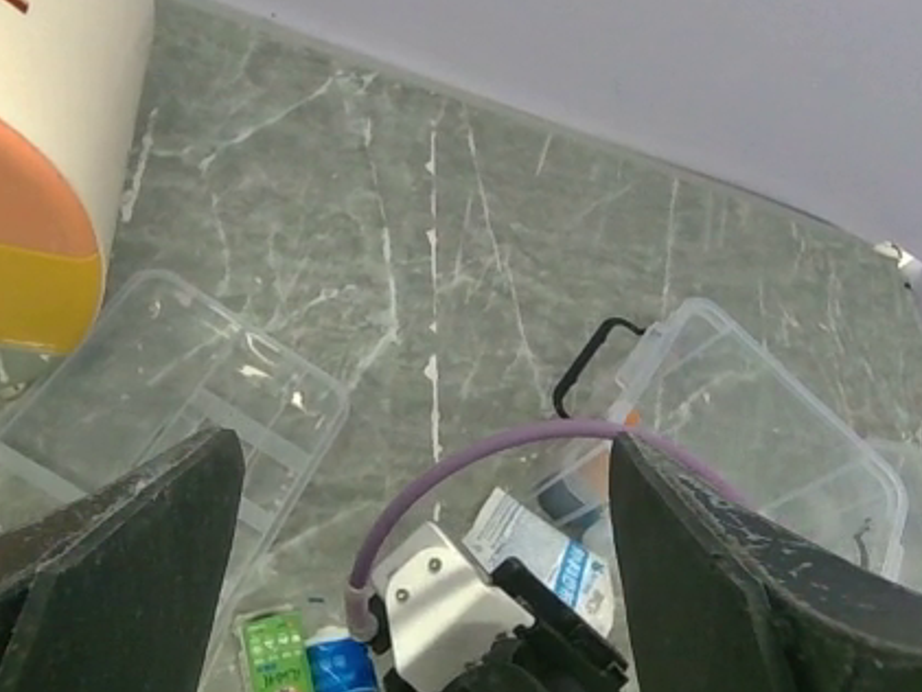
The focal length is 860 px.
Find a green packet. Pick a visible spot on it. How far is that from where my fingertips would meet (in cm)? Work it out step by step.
Where the fingertips would meet: at (464, 458), depth ≈ 14.9 cm
Green packet: at (277, 677), depth ≈ 45.4 cm
Ahead = object depth - fingertip depth = 45.4 - 14.9 = 30.5 cm
Right of the fingertips ≈ -9.7 cm
Down from the fingertips ≈ 15.6 cm
Distance = sqrt(ahead^2 + right^2 + down^2) = sqrt(30.5^2 + (-9.7)^2 + 15.6^2) = 35.6 cm
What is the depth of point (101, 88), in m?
0.360
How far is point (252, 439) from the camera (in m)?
0.533
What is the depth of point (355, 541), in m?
0.533
